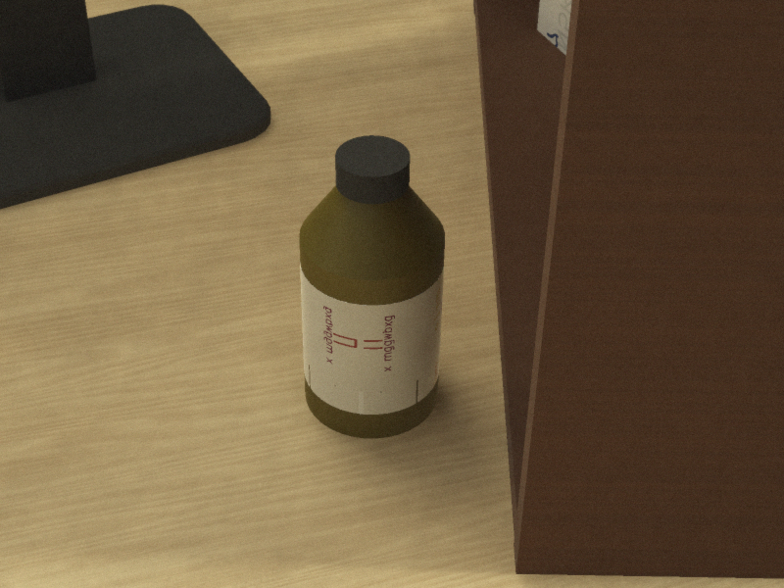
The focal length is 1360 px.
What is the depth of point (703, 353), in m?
0.467
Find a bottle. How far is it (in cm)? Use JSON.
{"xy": [371, 295], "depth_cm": 54.9}
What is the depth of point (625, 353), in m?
0.468
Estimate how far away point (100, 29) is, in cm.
86.5
